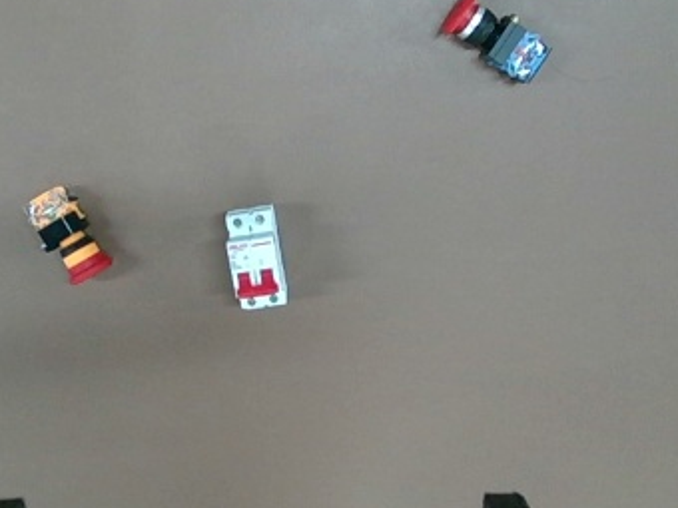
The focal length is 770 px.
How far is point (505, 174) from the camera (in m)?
0.631
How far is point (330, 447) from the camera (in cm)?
67.6
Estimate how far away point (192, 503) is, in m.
0.687
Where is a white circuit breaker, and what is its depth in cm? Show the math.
Position in the image: (256, 265)
Edge pixels: (247, 208), (263, 308)
Apparent span = √((263 - 247)² + (308 - 208)²) = 101 px
True span ≈ 7.8 cm
Depth = focal length × true span / apparent span = 770 × 7.8 / 101 = 59.5 cm
